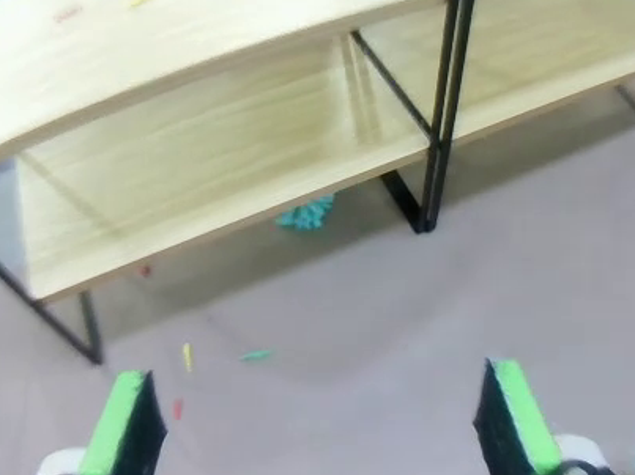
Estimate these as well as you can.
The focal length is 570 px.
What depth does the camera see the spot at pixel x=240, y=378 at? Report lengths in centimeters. 59.6 cm
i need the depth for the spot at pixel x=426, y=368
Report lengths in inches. 23.2 in
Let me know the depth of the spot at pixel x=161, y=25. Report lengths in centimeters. 37.2 cm
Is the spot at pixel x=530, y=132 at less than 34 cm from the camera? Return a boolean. False
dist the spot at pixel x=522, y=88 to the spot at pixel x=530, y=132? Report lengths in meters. 0.191 m
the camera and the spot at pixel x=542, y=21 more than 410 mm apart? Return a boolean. True
